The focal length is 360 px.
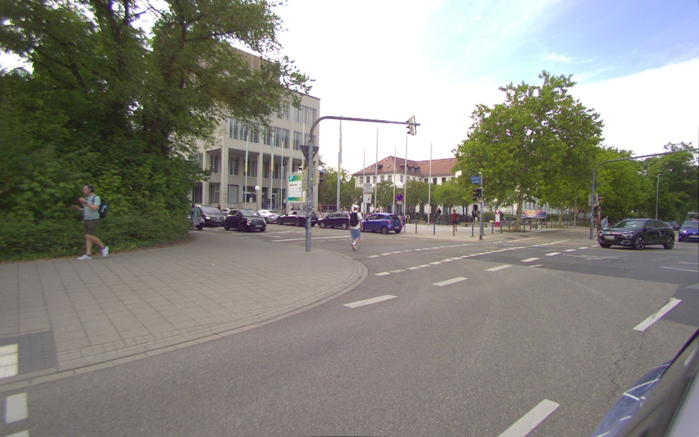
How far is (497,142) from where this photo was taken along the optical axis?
27.9 meters

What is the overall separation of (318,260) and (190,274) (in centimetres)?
418

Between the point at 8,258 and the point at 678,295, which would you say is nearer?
the point at 678,295

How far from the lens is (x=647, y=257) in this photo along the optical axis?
13.2 meters

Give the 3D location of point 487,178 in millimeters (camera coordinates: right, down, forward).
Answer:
(10953, -2622, 27724)

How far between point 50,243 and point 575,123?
3005cm

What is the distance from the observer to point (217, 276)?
25.9ft

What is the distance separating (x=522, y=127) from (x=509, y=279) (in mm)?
24580

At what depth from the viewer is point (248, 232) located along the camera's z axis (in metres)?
23.7

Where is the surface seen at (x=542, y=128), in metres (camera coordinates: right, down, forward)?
(14.99, -6.29, 27.34)

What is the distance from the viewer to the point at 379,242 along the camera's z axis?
59.1 ft

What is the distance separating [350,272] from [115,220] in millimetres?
7586

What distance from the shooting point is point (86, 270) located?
766 centimetres

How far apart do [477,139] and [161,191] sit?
69.6ft

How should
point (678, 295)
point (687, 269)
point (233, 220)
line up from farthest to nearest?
1. point (233, 220)
2. point (687, 269)
3. point (678, 295)

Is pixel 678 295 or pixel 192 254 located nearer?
pixel 678 295

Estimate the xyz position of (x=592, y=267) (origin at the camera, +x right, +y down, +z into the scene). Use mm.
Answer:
(7326, 1501, 10693)

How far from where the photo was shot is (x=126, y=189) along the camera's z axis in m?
14.3

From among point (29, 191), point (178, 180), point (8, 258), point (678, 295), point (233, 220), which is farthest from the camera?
point (233, 220)

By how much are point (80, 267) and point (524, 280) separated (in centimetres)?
998

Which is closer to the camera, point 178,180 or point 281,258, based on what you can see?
point 281,258

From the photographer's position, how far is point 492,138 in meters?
28.7

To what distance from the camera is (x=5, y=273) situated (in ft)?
23.1
